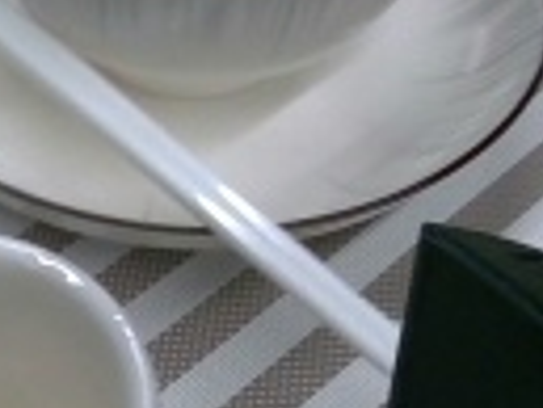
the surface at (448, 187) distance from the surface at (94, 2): 0.11 metres
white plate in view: true
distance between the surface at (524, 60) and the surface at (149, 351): 0.12 metres
